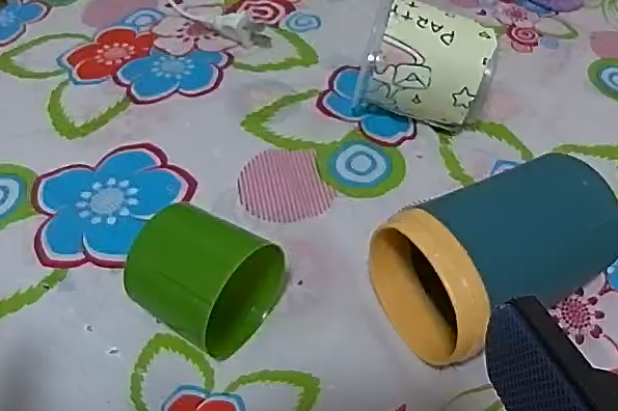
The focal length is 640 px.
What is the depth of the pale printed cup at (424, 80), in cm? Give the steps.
Real size: about 6.5 cm
Endpoints: (412, 120), (446, 10)
Size in the image = sqrt((446 - 412)^2 + (120 - 10)^2) = 115 px
Depth = focal length * real size / size in the image = 640 * 6.5 / 115 = 36.2 cm
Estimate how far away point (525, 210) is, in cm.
23.5
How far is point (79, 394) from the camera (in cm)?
24.1
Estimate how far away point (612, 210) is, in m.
0.240
